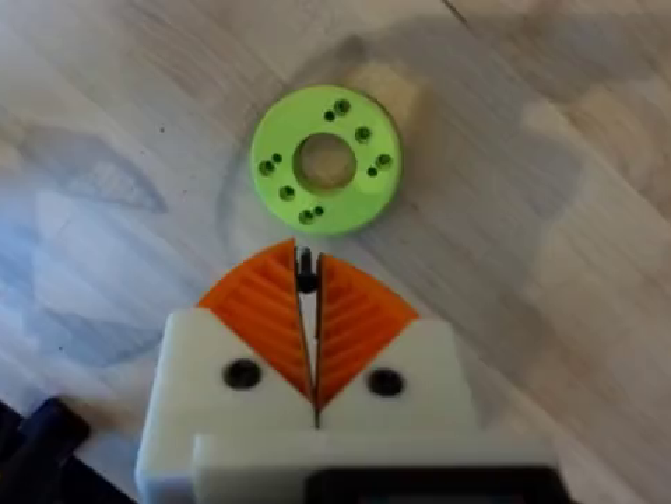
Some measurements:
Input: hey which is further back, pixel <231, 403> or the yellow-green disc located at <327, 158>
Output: The yellow-green disc located at <327, 158> is the more distant one.
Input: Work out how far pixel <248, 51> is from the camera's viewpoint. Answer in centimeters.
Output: 29.7cm.
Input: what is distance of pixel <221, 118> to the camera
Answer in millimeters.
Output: Depth: 313mm.
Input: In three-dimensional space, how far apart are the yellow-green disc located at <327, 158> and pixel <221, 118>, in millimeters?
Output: Estimated: 71mm.
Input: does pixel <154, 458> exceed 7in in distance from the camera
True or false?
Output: false
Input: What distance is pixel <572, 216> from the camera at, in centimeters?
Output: 31.6cm from the camera.
